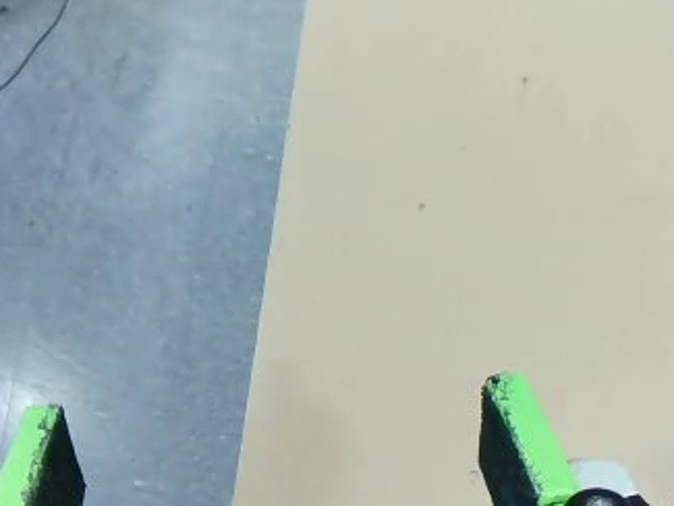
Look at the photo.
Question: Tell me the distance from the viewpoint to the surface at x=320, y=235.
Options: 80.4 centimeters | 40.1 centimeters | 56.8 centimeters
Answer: 40.1 centimeters

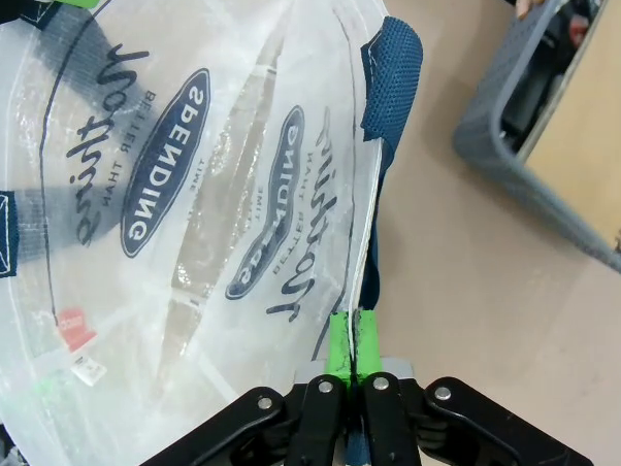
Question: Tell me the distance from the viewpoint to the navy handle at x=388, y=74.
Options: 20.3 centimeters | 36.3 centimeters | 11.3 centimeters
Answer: 11.3 centimeters

